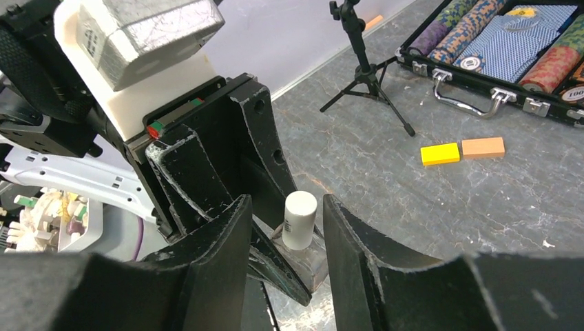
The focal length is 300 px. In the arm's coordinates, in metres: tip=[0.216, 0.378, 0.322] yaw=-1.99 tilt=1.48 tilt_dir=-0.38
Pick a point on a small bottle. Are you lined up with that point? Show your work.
Small bottle: pixel (299, 244)
Where the gripper would land if lowered vertically: (287, 199)
Offset right in the picture ≈ -0.003 m
Offset up in the picture ≈ -0.016 m
Picture right, in the arm's axes = (cos(yaw), sin(yaw)) = (cos(-1.99), sin(-1.99)) = (-0.407, -0.913)
Picture up, in the arm's axes = (-sin(yaw), cos(yaw)) = (0.913, -0.407)
Move = offset right · picture right + offset up · picture up = -0.003 · (-0.407, -0.913) + (-0.016) · (0.913, -0.407) = (-0.013, 0.009) m
Goal = tip + move = (0.216, 0.378) + (-0.013, 0.009) = (0.203, 0.387) m
Distance to move = √((-0.013)² + 0.009²) = 0.016 m
Lined up (within 0.02 m)? 0.016 < 0.02, so yes
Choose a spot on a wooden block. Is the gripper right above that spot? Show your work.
Wooden block: pixel (479, 148)
Where the gripper would land if lowered vertically: (287, 199)
Offset right in the picture ≈ 0.164 m
Offset up in the picture ≈ 0.183 m
Picture right, in the arm's axes = (cos(yaw), sin(yaw)) = (cos(-1.99), sin(-1.99)) = (-0.407, -0.913)
Picture up, in the arm's axes = (-sin(yaw), cos(yaw)) = (0.913, -0.407)
Move = offset right · picture right + offset up · picture up = 0.164 · (-0.407, -0.913) + 0.183 · (0.913, -0.407) = (0.100, -0.224) m
Goal = tip + move = (0.216, 0.378) + (0.100, -0.224) = (0.316, 0.154) m
Distance to move = √(0.100² + (-0.224)²) = 0.245 m
Lined up (within 0.02 m)? 0.245 ≥ 0.02, so no
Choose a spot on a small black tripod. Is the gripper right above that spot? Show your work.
Small black tripod: pixel (363, 70)
Where the gripper would land if lowered vertically: (287, 199)
Offset right in the picture ≈ 0.036 m
Offset up in the picture ≈ 0.335 m
Picture right, in the arm's axes = (cos(yaw), sin(yaw)) = (cos(-1.99), sin(-1.99)) = (-0.407, -0.913)
Picture up, in the arm's axes = (-sin(yaw), cos(yaw)) = (0.913, -0.407)
Move = offset right · picture right + offset up · picture up = 0.036 · (-0.407, -0.913) + 0.335 · (0.913, -0.407) = (0.291, -0.169) m
Goal = tip + move = (0.216, 0.378) + (0.291, -0.169) = (0.507, 0.209) m
Distance to move = √(0.291² + (-0.169)²) = 0.337 m
Lined up (within 0.02 m)? 0.337 ≥ 0.02, so no
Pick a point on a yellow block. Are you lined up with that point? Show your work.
Yellow block: pixel (439, 154)
Where the gripper would land if lowered vertically: (287, 199)
Offset right in the picture ≈ 0.111 m
Offset up in the picture ≈ 0.188 m
Picture right, in the arm's axes = (cos(yaw), sin(yaw)) = (cos(-1.99), sin(-1.99)) = (-0.407, -0.913)
Picture up, in the arm's axes = (-sin(yaw), cos(yaw)) = (0.913, -0.407)
Move = offset right · picture right + offset up · picture up = 0.111 · (-0.407, -0.913) + 0.188 · (0.913, -0.407) = (0.126, -0.178) m
Goal = tip + move = (0.216, 0.378) + (0.126, -0.178) = (0.342, 0.200) m
Distance to move = √(0.126² + (-0.178)²) = 0.218 m
Lined up (within 0.02 m)? 0.218 ≥ 0.02, so no
